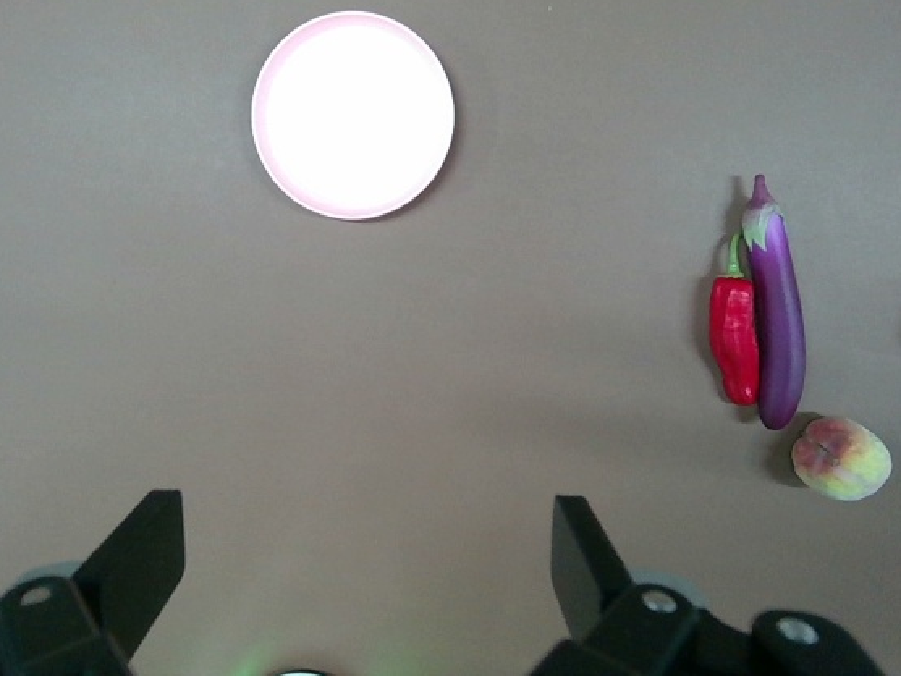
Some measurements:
**Guess how far the plate is from the lens.
A: 24.5 inches
B: 12.1 inches**
A

**Any idea how wide the plate is?
A: 0.8 inches
B: 7.8 inches
C: 1.7 inches
D: 3.6 inches**
B

